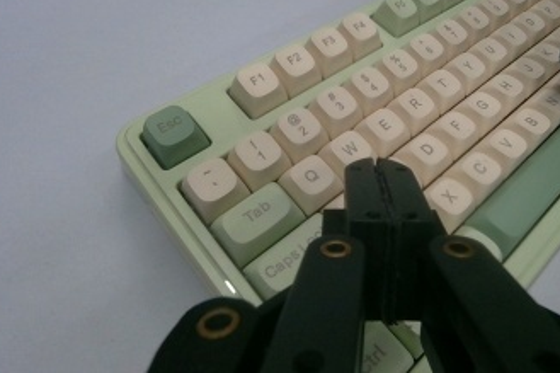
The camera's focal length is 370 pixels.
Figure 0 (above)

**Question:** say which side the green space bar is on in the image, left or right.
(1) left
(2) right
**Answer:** (2)

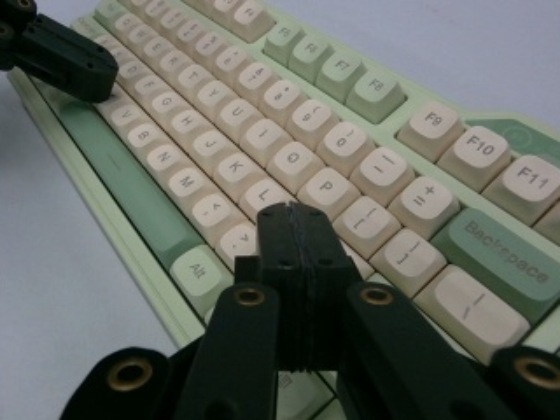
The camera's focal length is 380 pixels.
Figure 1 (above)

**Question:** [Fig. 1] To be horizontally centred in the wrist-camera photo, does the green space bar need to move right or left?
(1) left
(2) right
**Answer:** (2)

